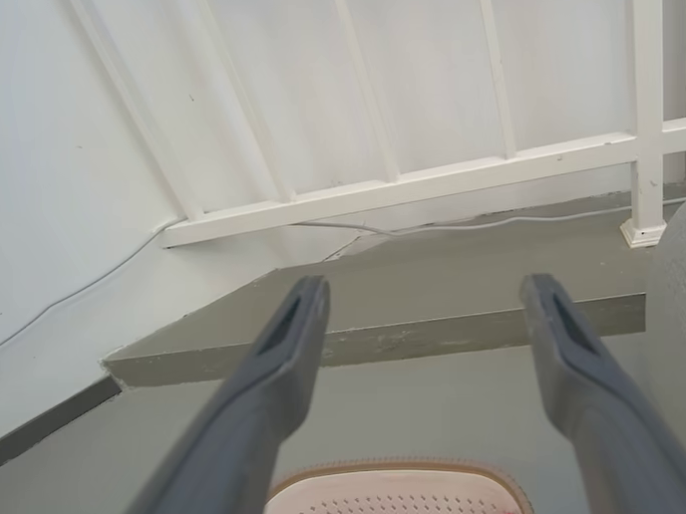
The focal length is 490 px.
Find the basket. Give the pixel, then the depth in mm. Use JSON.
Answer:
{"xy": [389, 502], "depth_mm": 495}

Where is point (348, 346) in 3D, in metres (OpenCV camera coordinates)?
(0.012, 0.151, 0.829)

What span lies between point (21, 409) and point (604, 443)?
1.113 m

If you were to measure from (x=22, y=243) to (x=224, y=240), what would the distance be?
13.14 inches

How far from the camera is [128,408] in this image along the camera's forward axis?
973 millimetres

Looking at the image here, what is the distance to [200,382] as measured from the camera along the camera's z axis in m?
0.958

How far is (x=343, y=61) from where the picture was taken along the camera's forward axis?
3.160 feet

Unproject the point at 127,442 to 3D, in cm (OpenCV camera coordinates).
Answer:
(-36.5, 31.9, 88.8)

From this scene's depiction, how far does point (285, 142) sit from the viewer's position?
1.038 meters

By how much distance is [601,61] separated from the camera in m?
0.838

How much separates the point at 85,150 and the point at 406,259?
0.590 m

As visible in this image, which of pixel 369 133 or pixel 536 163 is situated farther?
pixel 369 133

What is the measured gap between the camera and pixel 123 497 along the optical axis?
2.544ft

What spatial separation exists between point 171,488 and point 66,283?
3.203 feet

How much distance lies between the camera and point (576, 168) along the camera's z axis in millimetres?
709

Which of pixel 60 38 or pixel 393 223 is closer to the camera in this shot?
pixel 60 38

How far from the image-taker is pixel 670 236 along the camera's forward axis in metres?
0.410
